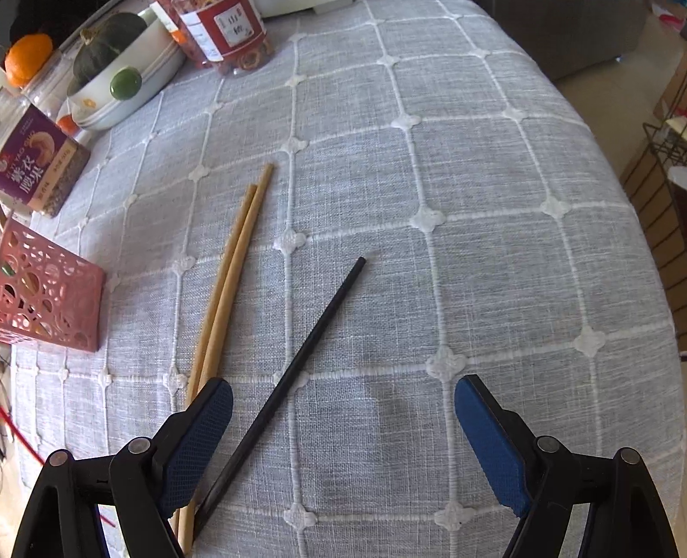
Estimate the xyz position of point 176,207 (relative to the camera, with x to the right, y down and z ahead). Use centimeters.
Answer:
(-11.9, -5.8, 19.5)

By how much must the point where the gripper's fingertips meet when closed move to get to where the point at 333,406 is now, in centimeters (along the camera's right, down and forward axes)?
(-0.6, 1.7, 0.7)

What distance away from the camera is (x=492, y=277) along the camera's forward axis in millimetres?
137

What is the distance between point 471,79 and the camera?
17.2cm

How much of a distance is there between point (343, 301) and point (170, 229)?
0.440 feet

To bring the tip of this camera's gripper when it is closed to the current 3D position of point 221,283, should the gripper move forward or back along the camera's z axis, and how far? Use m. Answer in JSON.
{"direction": "forward", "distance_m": 0.032}

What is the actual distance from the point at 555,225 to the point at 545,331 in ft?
0.184

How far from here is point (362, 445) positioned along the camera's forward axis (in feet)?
0.418

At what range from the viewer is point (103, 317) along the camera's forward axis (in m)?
0.185

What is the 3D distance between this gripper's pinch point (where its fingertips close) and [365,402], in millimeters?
17

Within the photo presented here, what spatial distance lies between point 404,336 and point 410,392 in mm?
25

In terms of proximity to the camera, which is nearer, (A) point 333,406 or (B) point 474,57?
(A) point 333,406

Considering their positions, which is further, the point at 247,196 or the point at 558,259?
the point at 247,196

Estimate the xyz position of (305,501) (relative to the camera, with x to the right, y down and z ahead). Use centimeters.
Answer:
(-1.8, 10.1, 12.4)

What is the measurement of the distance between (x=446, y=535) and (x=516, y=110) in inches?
9.53

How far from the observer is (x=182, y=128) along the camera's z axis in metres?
0.221

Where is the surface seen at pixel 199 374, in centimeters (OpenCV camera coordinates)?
(-7.6, 4.5, 14.9)

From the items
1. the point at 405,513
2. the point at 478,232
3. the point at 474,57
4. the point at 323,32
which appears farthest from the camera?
the point at 323,32

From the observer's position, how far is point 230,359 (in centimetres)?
15.4

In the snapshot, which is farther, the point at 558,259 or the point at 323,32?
the point at 323,32

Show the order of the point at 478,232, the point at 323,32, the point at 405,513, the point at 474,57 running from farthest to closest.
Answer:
the point at 323,32 > the point at 474,57 > the point at 478,232 > the point at 405,513

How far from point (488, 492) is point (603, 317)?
9.9cm

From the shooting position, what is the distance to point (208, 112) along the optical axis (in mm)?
218

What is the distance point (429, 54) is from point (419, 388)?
231 mm

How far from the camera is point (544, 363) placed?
12.0 cm

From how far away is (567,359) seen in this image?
0.382 feet

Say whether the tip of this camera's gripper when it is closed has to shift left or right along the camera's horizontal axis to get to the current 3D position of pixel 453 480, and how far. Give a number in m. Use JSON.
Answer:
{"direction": "right", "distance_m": 0.046}
